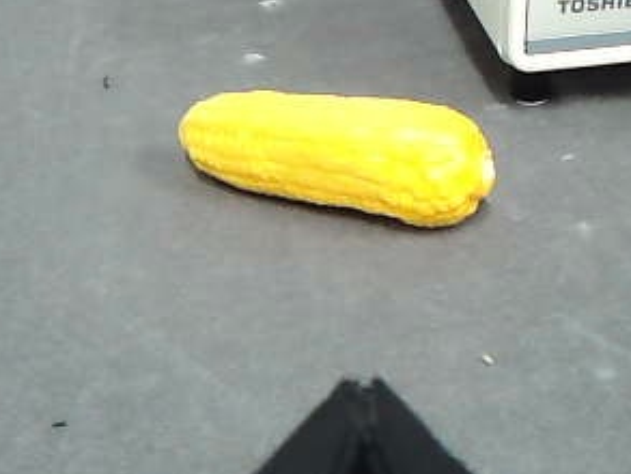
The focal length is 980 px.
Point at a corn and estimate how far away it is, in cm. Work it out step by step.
Location: (410, 160)
Edge pixels: (327, 203), (348, 97)
Apparent size = √((348 - 327)² + (203 - 97)²) = 108 px
Actual size ≈ 4.1 cm
Depth = focal length · actual size / apparent size = 980 · 4.1 / 108 = 37.2 cm
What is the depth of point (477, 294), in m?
0.338
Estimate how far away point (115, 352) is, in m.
0.321
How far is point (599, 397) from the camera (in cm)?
29.4
